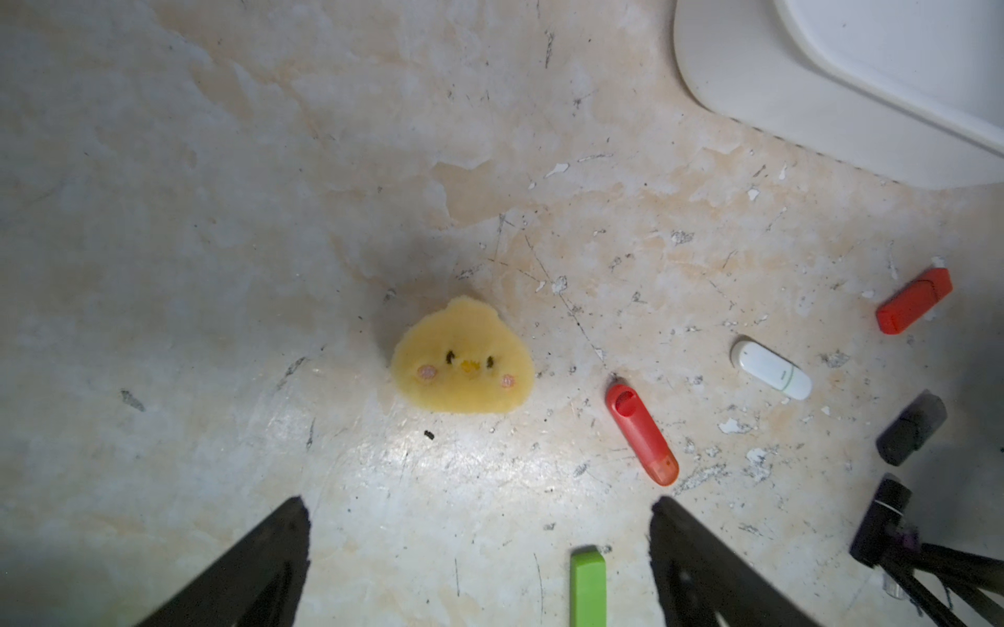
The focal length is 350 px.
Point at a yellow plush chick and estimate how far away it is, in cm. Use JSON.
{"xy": [461, 364], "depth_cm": 14.8}
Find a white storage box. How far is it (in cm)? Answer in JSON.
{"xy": [873, 81], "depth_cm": 13.4}
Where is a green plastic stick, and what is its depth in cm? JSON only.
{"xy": [587, 562], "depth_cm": 19.5}
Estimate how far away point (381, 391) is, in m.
0.17
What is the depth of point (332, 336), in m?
0.16
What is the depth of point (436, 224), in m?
0.17
